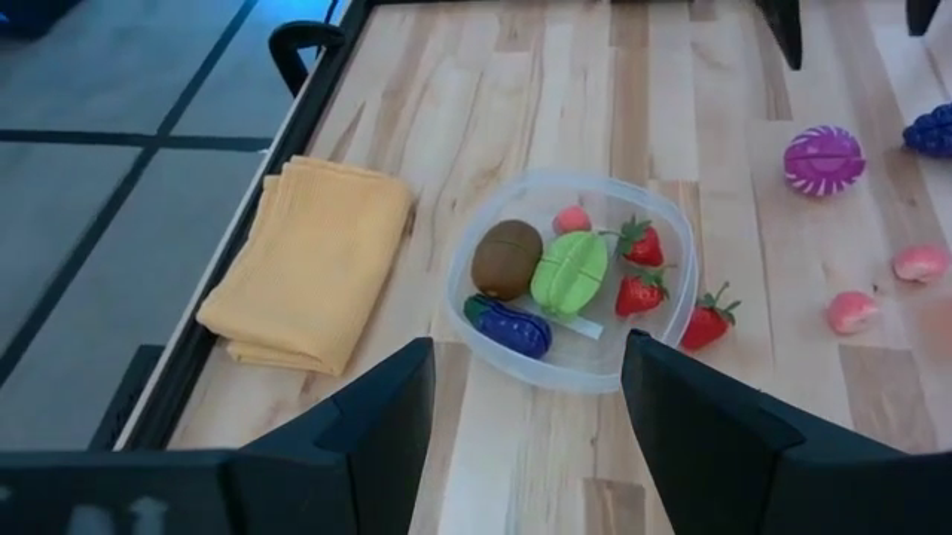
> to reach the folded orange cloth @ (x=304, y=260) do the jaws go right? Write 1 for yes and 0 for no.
0
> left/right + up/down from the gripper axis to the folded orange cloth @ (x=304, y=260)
16.2 centimetres to the left; 7.6 centimetres down
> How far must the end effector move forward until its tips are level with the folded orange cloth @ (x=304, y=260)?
29.3 centimetres
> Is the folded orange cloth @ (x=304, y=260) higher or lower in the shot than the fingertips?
higher
